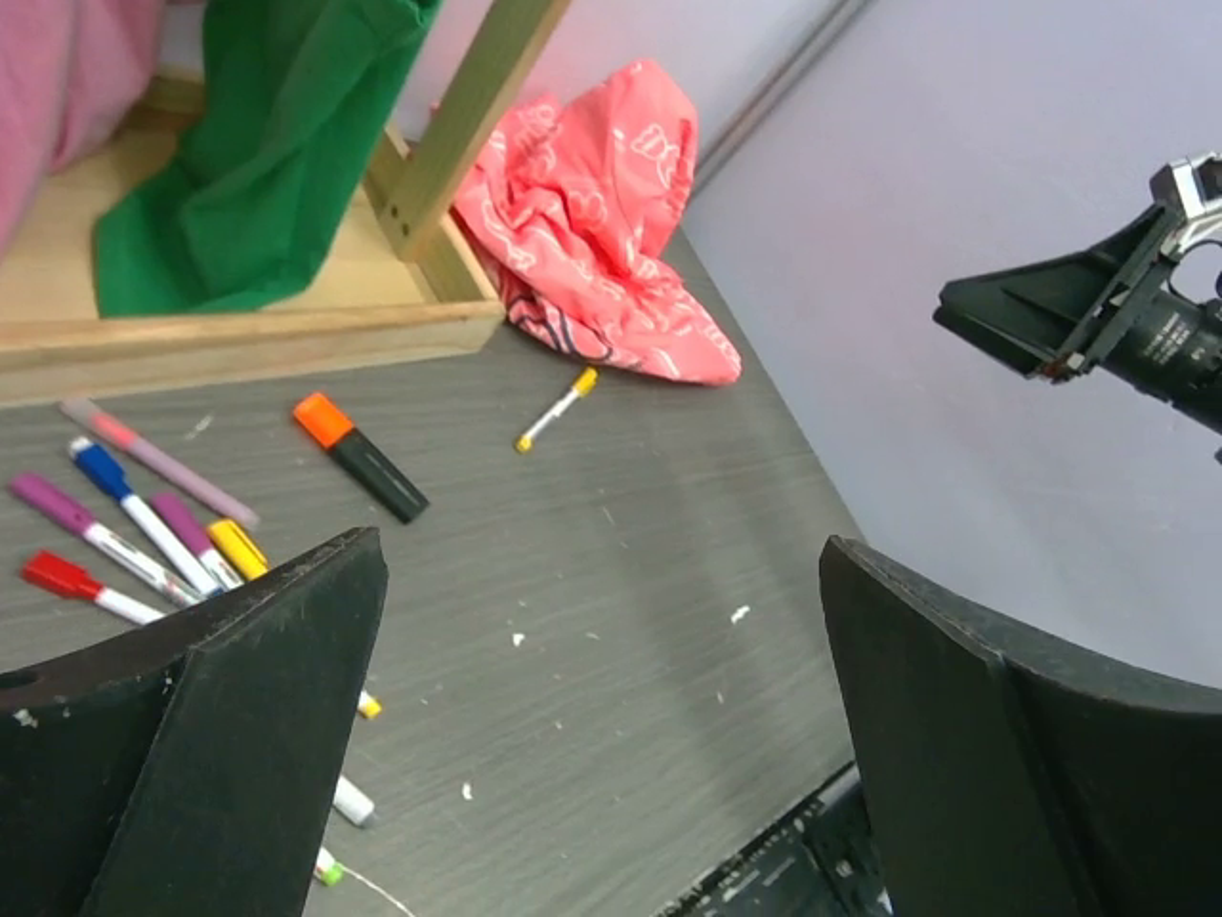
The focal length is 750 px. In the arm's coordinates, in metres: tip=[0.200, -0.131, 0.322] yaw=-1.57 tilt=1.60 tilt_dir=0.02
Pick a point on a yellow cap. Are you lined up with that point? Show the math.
Yellow cap: pixel (226, 533)
Spot straight below the gripper: (209, 860)
Gap right in the picture ~ -0.048 m (measured parallel to the ground, though from here the point appears right of the landing spot)
Gap up in the picture ~ 0.157 m
Picture right, in the arm's axes = (cos(yaw), sin(yaw)) = (cos(-1.57), sin(-1.57)) = (0.001, -1.000)
Picture up, in the arm's axes = (-sin(yaw), cos(yaw)) = (1.000, 0.001)
Move = gap right * picture right + gap up * picture up = -0.048 * (0.001, -1.000) + 0.157 * (1.000, 0.001) = (0.157, 0.048) m
New position = tip + move = (0.200, -0.131) + (0.157, 0.048) = (0.357, -0.083) m
Distance to move = sqrt(0.157**2 + 0.048**2) = 0.164 m
Lined up (within 0.02 m)? 0.164 >= 0.02, so no
